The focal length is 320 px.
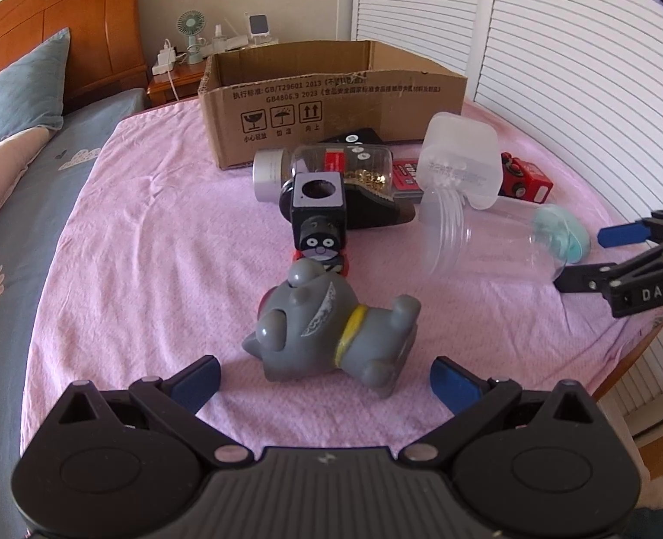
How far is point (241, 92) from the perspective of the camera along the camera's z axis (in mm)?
218

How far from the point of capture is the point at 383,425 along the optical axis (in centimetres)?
13.1

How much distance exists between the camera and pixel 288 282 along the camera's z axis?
14.1 centimetres

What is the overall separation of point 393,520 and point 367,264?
0.162 m

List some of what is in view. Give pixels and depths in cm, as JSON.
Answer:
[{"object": "black cube toy", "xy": [318, 212], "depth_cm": 15.4}, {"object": "open cardboard box", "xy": [329, 104], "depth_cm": 25.0}, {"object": "grey toy animal", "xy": [329, 330], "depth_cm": 12.4}, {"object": "ball", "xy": [561, 234], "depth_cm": 19.9}]

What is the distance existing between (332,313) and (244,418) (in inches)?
2.52

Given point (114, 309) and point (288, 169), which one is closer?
point (114, 309)

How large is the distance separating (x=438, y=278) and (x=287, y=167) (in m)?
0.120

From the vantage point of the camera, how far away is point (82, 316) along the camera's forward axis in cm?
16.3

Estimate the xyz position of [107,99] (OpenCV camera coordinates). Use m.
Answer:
(-0.715, -0.560, 0.744)

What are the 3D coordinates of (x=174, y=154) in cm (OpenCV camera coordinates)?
(-16.1, -12.1, 29.0)

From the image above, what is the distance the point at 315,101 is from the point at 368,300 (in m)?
0.174

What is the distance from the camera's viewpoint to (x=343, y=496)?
46 millimetres

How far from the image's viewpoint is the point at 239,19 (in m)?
0.933

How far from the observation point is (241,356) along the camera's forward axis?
0.153 meters

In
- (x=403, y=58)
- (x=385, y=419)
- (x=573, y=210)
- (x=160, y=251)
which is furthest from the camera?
(x=403, y=58)

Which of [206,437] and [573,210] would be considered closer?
[206,437]

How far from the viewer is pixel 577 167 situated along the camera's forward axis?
17.75 inches
